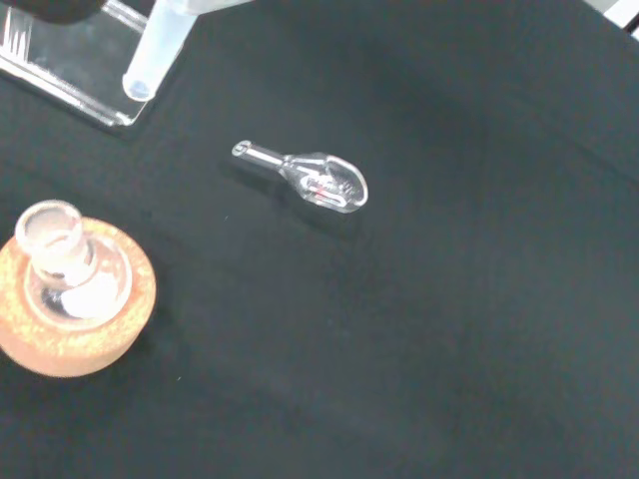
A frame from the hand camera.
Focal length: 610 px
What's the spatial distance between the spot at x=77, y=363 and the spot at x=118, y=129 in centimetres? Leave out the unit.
16.9
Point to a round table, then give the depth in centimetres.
not visible
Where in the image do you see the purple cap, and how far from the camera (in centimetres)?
not found
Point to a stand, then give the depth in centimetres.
x=61, y=69, 40.6 centimeters
